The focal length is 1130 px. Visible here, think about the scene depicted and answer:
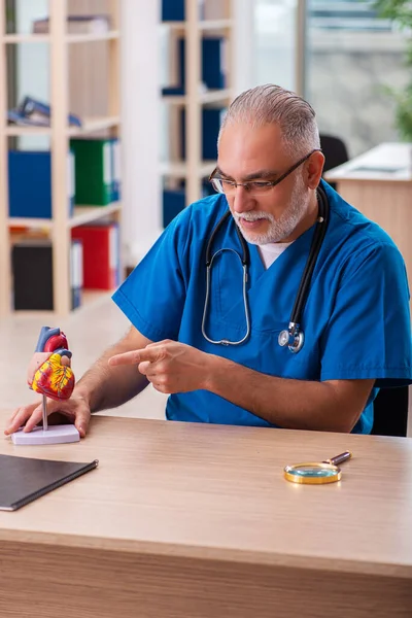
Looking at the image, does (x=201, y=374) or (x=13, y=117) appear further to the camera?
(x=13, y=117)

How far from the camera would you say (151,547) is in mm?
1366

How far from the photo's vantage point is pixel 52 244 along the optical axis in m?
5.41

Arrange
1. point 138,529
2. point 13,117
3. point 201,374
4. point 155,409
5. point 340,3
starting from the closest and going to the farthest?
point 138,529 < point 201,374 < point 155,409 < point 13,117 < point 340,3

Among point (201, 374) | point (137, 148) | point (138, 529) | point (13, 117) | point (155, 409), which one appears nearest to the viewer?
point (138, 529)

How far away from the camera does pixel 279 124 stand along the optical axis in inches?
75.2

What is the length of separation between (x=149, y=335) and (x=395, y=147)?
13.6 ft

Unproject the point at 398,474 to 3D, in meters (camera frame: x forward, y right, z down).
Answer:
(1.62, 0.28, 0.24)

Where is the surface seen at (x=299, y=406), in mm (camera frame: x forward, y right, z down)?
(1909, 158, 165)

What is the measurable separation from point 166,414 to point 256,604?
73 cm

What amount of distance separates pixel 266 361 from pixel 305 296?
0.14 m

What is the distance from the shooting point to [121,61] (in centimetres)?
604

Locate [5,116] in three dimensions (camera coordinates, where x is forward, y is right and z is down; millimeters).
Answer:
(5309, -944, -905)

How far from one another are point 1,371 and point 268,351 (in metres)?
2.65

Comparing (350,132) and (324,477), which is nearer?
(324,477)

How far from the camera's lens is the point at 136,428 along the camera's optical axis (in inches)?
72.1

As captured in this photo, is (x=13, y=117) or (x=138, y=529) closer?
(x=138, y=529)

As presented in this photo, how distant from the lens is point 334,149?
5125 millimetres

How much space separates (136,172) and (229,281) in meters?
4.45

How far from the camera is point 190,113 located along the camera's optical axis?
664cm

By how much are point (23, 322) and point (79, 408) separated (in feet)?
11.4

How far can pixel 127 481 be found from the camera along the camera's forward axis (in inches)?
62.4

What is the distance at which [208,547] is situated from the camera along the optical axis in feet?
4.43
